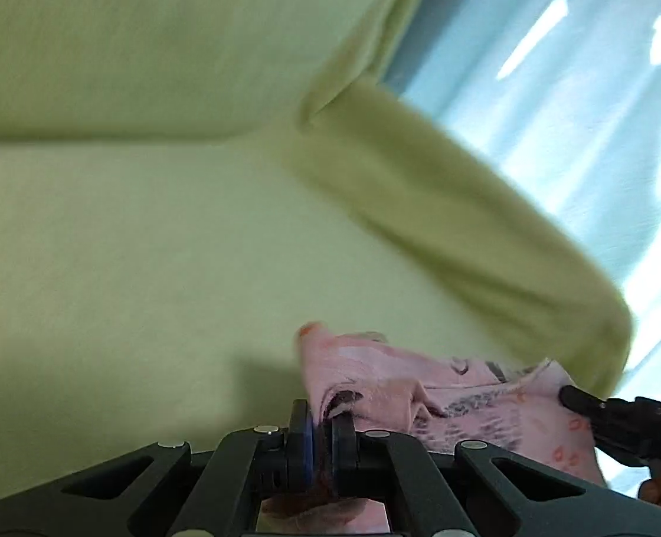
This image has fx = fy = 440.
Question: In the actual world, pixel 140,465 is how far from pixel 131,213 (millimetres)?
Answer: 204

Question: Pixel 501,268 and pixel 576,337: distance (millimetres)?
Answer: 144

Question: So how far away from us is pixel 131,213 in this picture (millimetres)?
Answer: 251

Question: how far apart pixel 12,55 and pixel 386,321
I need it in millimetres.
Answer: 332

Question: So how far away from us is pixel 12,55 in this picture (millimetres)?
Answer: 174

